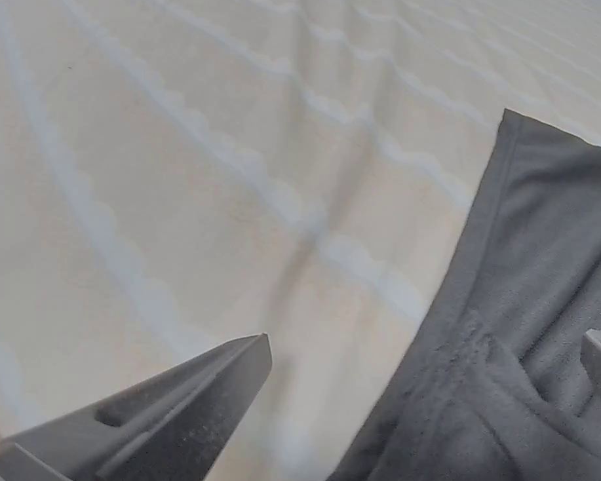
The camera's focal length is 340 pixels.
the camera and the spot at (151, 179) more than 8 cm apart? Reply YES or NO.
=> YES
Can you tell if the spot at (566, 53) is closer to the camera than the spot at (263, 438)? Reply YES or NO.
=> NO
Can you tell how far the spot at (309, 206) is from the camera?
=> 17.6 cm
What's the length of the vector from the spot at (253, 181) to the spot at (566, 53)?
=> 42.4 cm
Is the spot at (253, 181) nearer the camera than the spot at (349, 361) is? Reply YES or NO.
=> NO
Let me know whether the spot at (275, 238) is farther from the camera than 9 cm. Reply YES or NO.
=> YES
